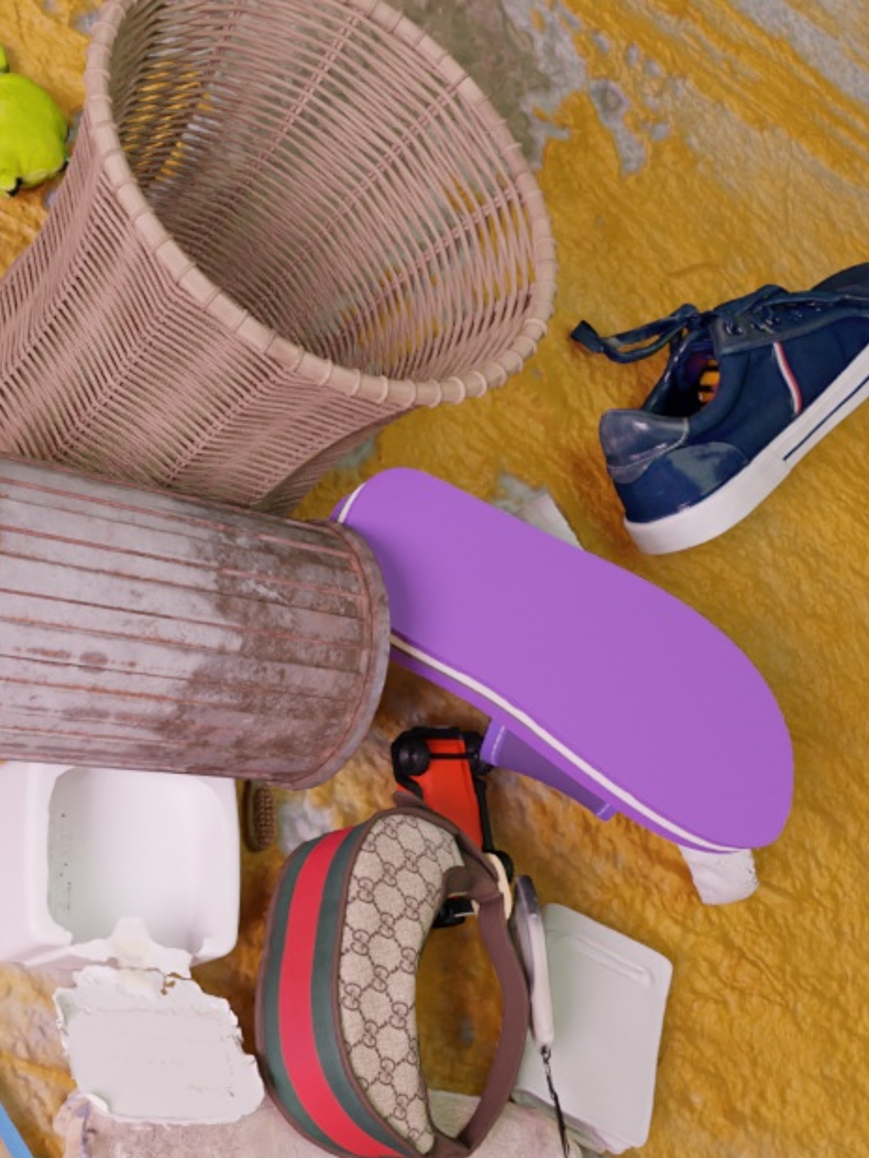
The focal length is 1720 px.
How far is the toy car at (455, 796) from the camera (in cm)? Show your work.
Edges: (416, 726), (463, 922)
True size across the line of sight ≈ 10.2 cm
Apparent size = √((463 − 416)² + (922 − 726)²) = 202 px
Distance from the camera = focal length × true size ÷ apparent size = 1720 × 10.2 ÷ 202 = 86.9 cm
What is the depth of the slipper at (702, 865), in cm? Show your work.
Edges: (517, 479), (738, 902)
True size across the line of sight ≈ 26.0 cm
Apparent size = √((738 − 517)² + (902 − 479)²) = 477 px
Distance from the camera = focal length × true size ÷ apparent size = 1720 × 26.0 ÷ 477 = 93.8 cm
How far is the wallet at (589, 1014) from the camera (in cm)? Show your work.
Edges: (615, 930), (583, 1144)
True size across the line of sight ≈ 11.2 cm
Apparent size = √((615 − 583)² + (1144 − 930)²) = 216 px
Distance from the camera = focal length × true size ÷ apparent size = 1720 × 11.2 ÷ 216 = 89.2 cm
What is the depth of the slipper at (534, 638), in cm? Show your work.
Edges: (333, 513), (794, 764)
True size across the line of sight ≈ 25.7 cm
Apparent size = √((794 − 333)² + (764 − 513)²) = 525 px
Distance from the camera = focal length × true size ÷ apparent size = 1720 × 25.7 ÷ 525 = 84.2 cm
